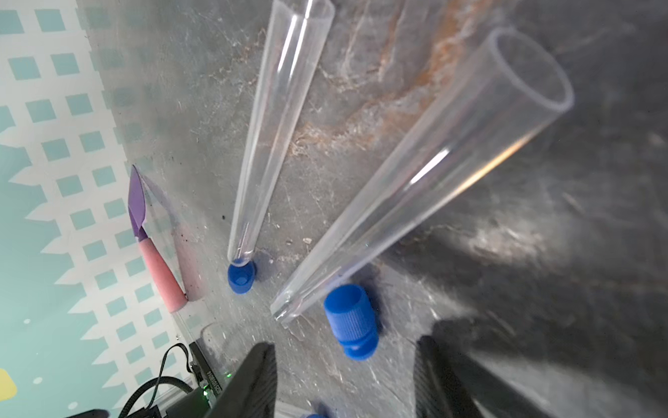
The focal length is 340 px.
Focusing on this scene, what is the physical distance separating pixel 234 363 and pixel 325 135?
0.311m

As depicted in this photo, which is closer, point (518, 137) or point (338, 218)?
point (518, 137)

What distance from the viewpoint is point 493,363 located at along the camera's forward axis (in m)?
0.083

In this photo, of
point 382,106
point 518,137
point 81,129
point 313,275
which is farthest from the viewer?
point 81,129

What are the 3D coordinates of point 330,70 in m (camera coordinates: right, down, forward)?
(-0.001, -0.036, 0.092)

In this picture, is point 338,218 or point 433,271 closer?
point 433,271

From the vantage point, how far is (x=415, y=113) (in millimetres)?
75

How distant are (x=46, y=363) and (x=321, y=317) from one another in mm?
738

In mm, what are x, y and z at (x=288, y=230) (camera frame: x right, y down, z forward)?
(-20, 8, 149)

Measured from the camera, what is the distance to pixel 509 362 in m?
0.079

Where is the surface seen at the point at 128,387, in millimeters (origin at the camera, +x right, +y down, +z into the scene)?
(-434, 347, 756)

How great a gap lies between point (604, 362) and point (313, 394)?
160 mm

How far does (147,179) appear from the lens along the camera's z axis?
1.446ft

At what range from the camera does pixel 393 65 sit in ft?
0.245

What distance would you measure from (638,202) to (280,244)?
0.134 meters

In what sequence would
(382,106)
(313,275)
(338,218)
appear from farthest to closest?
(313,275) → (338,218) → (382,106)

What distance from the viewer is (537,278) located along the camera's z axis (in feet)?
0.217

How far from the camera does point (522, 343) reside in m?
0.075

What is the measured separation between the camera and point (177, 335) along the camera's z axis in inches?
30.88

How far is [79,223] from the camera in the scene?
1.995 ft

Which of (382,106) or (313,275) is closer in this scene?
(382,106)

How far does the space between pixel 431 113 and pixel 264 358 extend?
7.1cm

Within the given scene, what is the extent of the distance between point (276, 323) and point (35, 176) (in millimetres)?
577
